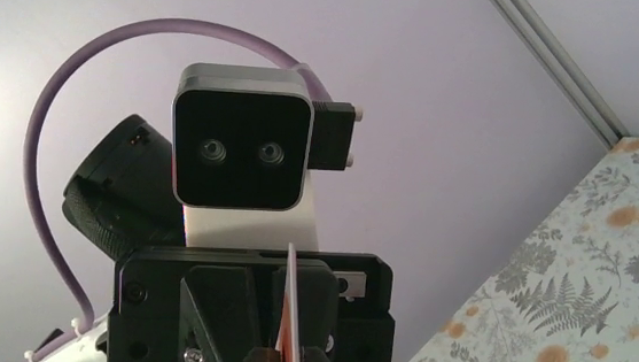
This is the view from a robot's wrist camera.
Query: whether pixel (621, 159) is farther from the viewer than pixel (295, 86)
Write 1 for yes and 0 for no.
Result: 1
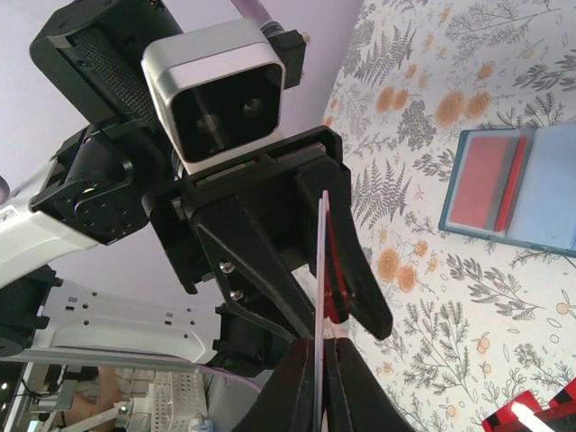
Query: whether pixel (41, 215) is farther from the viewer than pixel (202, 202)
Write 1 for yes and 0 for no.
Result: 1
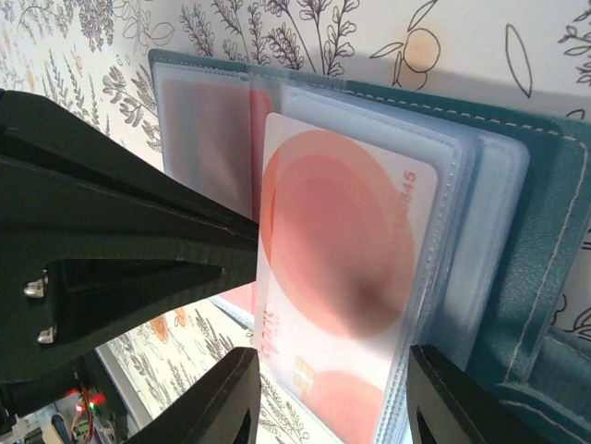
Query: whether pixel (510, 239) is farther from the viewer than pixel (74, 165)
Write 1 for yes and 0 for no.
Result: 0
